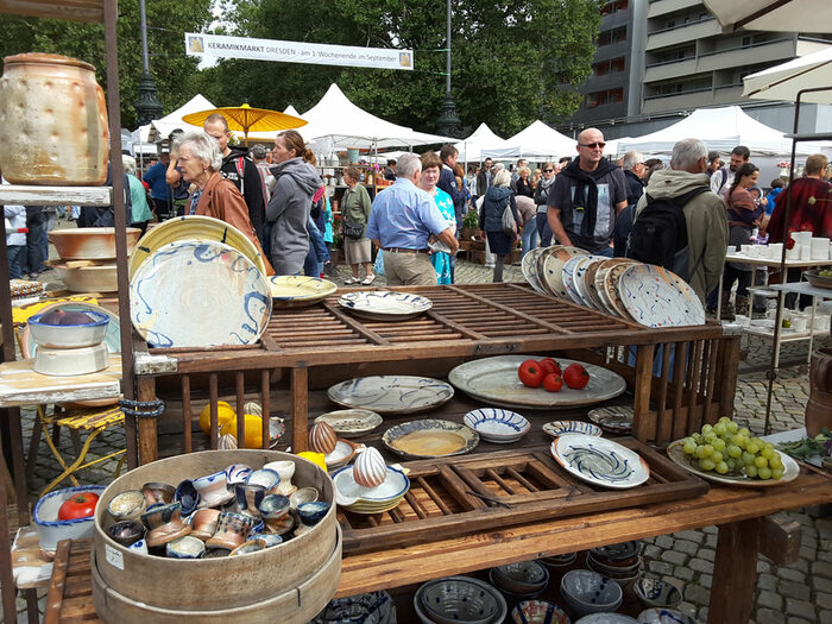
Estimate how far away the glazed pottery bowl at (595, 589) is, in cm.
245.3
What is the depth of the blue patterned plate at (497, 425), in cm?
242.4
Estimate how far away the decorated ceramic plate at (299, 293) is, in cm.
268.8
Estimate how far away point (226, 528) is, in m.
1.376
